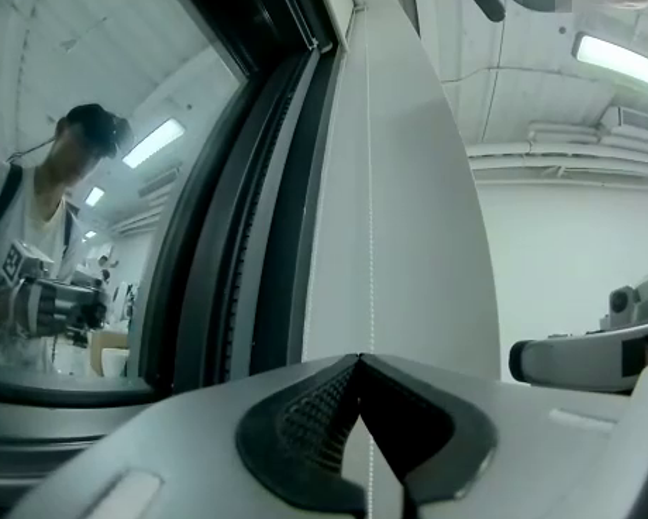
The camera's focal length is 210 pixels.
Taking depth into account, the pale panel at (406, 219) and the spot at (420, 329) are 5.4 inches apart.
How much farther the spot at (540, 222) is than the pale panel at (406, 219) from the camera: 43.5 inches.
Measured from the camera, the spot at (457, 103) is 50.4 inches away.
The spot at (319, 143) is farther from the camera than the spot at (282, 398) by 10.4 inches.
